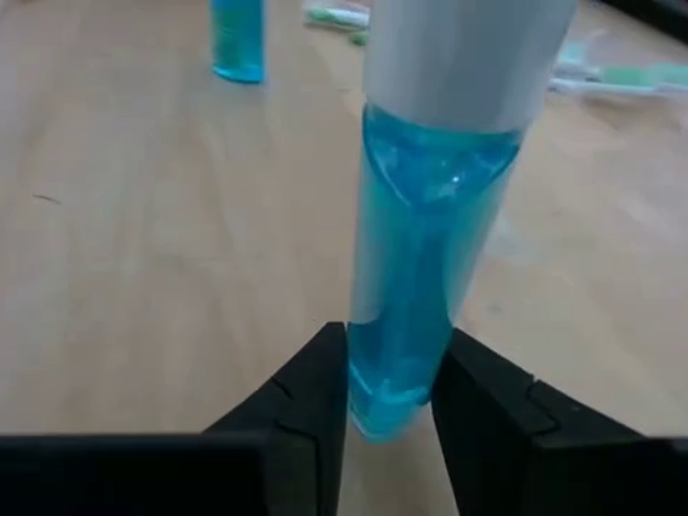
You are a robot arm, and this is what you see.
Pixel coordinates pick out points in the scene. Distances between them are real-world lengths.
Going straight from the spot at pixel 654,307 to the spot at pixel 109,317 covers 174mm.
Given the spot at pixel 72,231 and the spot at pixel 277,132, the farther one from the lens is the spot at pixel 277,132.
The camera is separated from the spot at pixel 109,317 by 131mm.
Between the spot at pixel 198,373 and the spot at pixel 109,178, the lens is nearest to the spot at pixel 198,373.
